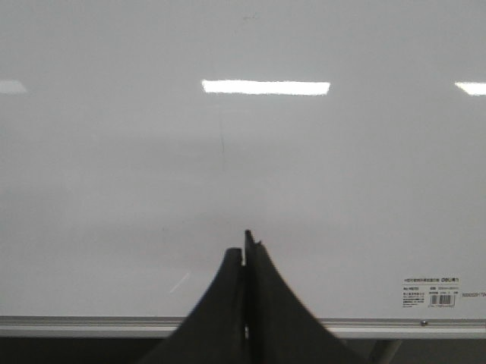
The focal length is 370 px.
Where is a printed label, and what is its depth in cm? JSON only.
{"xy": [442, 291], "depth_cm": 33.5}
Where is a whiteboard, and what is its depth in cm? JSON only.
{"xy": [115, 190], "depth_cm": 30.7}
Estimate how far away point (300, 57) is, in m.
0.289
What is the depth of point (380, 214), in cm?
31.3
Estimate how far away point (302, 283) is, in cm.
32.7
